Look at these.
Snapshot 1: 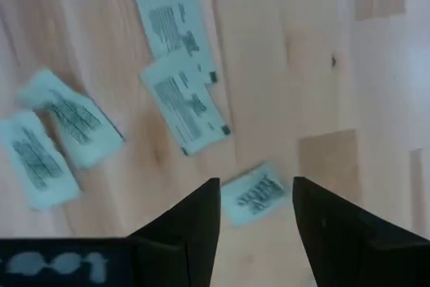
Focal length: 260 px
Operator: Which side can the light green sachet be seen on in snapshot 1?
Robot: Left.
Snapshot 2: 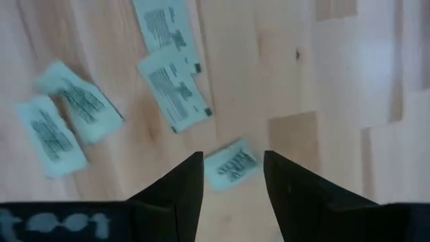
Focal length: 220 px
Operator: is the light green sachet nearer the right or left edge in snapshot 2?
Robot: Left.
